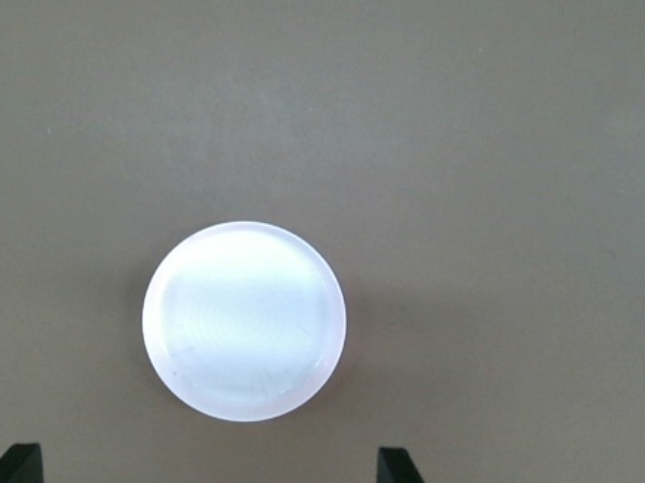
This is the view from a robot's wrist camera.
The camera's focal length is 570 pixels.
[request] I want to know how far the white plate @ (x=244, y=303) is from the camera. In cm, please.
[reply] Around 52.4 cm.
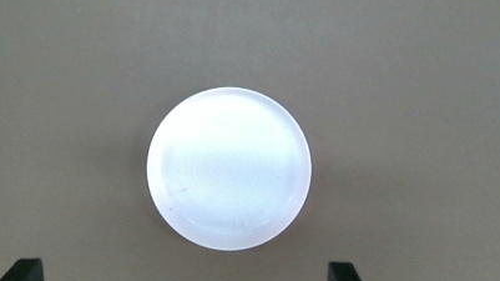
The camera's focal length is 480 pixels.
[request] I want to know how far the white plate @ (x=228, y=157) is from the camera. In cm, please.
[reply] Around 55.2 cm.
